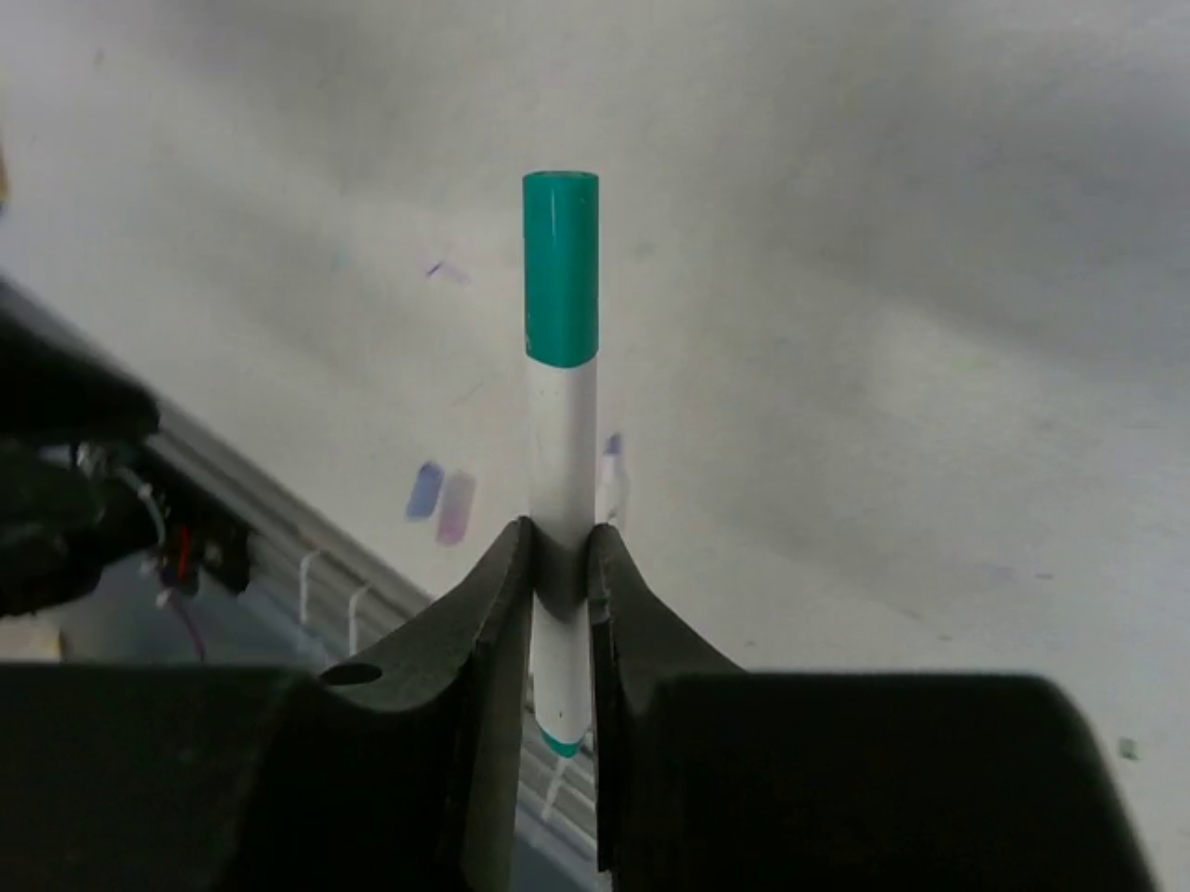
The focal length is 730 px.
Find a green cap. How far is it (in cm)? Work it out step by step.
Pixel: (560, 196)
Edge pixels: (560, 171), (560, 367)
Span in pixels = 367 - 171 = 196 px
True span ≈ 3.0 cm
Distance from the camera = focal length × true span / span in pixels = 730 × 3.0 / 196 = 11.2 cm
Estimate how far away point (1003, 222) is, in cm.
20.0
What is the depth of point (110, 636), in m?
0.776
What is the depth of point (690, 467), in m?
0.286
